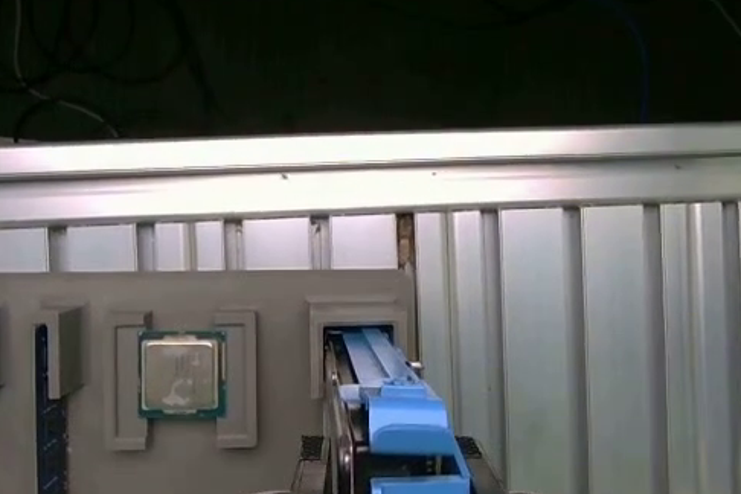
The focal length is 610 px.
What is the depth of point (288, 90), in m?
1.10
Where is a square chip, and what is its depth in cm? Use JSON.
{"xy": [182, 365], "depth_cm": 25.4}
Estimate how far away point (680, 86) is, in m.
1.15
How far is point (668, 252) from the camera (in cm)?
28.9
